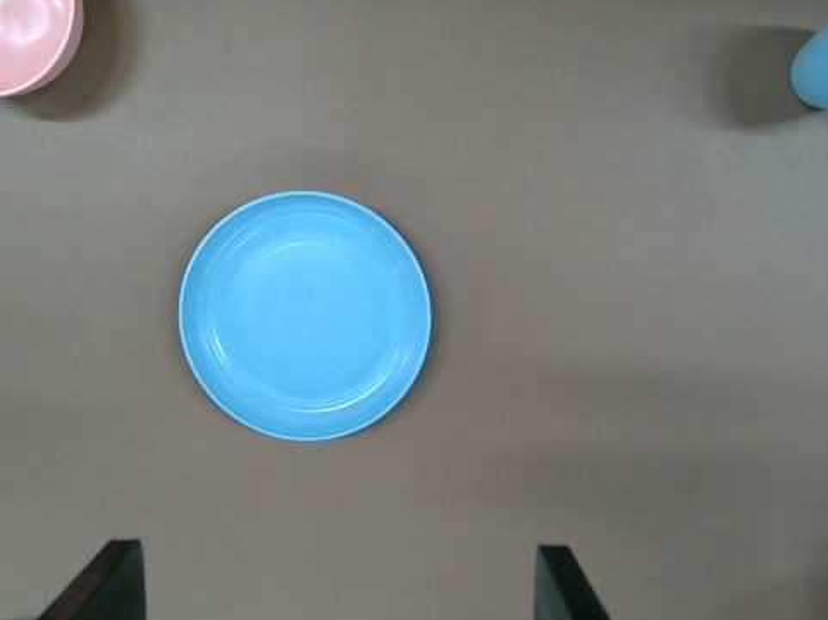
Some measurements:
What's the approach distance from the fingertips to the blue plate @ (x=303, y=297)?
Approximately 15.0 in.
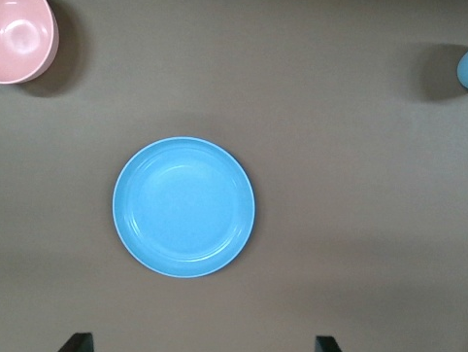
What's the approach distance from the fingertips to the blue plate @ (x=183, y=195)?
Approximately 15.0 in.
